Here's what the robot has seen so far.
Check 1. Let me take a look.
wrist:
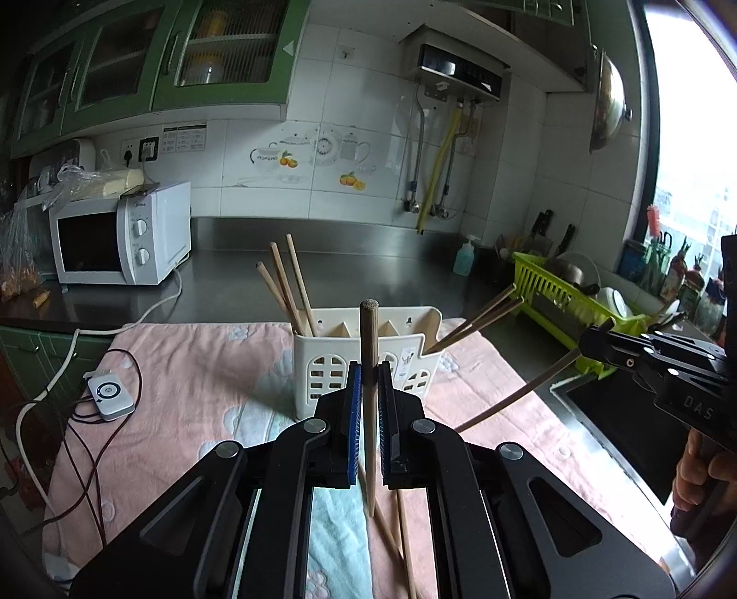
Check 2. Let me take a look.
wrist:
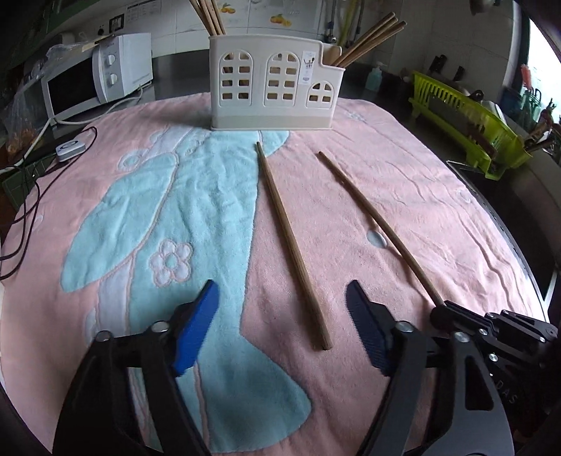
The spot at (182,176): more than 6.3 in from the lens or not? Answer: Yes.
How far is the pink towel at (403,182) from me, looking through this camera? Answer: 9.8 in.
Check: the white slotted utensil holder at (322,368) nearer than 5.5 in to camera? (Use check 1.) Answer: No.
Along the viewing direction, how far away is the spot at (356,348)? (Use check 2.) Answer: 4.6 in.
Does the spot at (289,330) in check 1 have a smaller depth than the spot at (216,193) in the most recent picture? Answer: No.
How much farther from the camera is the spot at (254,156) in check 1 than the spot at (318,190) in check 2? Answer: 24.7 in.
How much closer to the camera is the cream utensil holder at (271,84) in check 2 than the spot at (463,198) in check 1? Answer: 34.8 in.
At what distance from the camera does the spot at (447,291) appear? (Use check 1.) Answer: 35.3 in.
